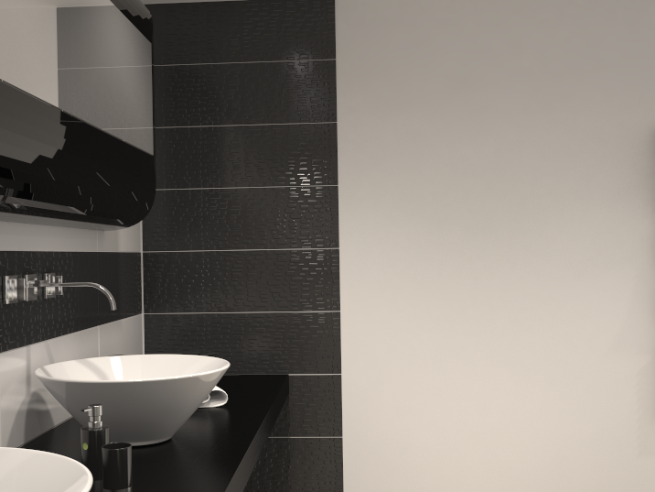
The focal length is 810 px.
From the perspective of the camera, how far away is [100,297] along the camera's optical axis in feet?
9.95

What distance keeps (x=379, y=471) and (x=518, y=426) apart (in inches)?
25.3

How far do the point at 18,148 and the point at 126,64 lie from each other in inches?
33.8

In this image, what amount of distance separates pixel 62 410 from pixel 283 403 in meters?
0.98

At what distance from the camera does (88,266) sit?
290 cm

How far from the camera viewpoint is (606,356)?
141 inches

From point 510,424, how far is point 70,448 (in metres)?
2.04

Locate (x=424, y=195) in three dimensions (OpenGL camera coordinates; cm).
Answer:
(43, 22, -361)

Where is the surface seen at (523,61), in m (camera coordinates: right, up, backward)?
(0.86, 0.80, -3.60)

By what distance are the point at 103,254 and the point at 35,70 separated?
4.56 ft

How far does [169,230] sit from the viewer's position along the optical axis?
3.64m

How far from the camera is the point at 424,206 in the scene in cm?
361

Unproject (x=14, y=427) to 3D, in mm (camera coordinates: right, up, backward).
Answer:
(-879, -508, -2235)

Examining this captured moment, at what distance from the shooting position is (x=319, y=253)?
11.9 ft

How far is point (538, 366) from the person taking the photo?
3.59 meters

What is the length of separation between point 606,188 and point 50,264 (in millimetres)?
2355

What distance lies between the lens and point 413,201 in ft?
11.8

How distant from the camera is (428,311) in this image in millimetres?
3604
